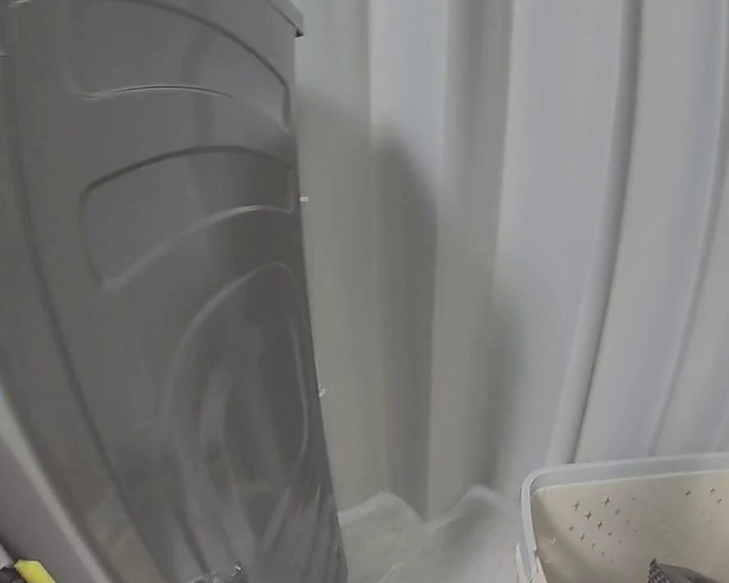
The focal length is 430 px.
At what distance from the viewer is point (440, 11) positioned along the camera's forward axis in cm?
51.3

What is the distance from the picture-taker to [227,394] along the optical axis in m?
0.293

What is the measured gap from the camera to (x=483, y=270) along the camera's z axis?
0.679 meters

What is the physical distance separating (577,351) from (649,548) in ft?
1.062

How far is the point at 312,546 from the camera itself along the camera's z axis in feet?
1.513

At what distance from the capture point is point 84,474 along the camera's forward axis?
0.153 meters

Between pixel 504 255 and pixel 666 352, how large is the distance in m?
0.327

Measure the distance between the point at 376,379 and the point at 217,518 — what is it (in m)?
0.529

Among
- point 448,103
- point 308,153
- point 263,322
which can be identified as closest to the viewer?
point 263,322

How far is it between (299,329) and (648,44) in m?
0.671

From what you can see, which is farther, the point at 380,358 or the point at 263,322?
the point at 380,358

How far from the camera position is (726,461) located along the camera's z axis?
39.3 cm

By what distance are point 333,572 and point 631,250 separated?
707 mm

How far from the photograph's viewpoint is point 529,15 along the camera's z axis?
0.569 metres

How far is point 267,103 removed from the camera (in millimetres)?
373

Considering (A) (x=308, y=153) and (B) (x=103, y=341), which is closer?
(B) (x=103, y=341)

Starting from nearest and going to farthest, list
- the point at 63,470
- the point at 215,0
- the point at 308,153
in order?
the point at 63,470
the point at 215,0
the point at 308,153

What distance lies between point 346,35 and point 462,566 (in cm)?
89.0

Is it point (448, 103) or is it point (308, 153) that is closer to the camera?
point (448, 103)

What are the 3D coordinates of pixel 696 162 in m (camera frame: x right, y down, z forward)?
(0.488, -0.216, 0.524)

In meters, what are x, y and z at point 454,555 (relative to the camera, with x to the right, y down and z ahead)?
(0.155, 0.487, 0.684)

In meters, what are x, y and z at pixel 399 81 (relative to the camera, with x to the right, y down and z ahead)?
(0.042, -0.302, 0.594)

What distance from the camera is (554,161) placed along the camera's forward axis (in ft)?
1.949
